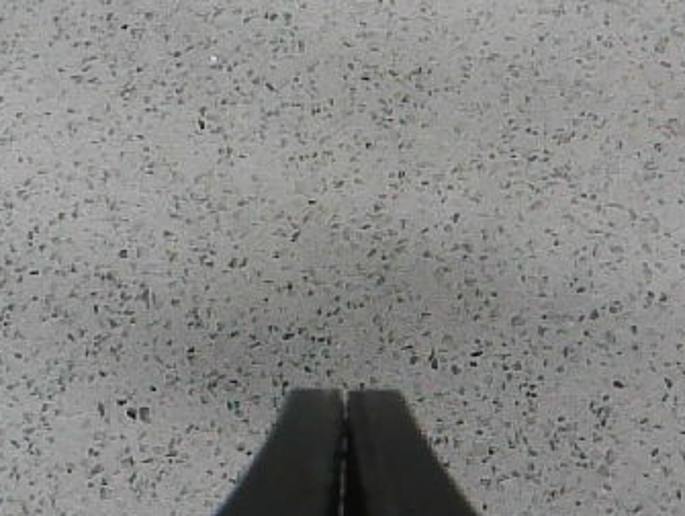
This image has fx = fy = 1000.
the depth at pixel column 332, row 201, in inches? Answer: 12.1
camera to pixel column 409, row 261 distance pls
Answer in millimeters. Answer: 299
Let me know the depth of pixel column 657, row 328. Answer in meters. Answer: 0.289
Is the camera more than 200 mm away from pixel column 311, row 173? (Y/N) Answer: Y
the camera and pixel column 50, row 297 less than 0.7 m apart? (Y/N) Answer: Y
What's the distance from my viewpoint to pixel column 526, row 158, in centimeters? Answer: 31.1
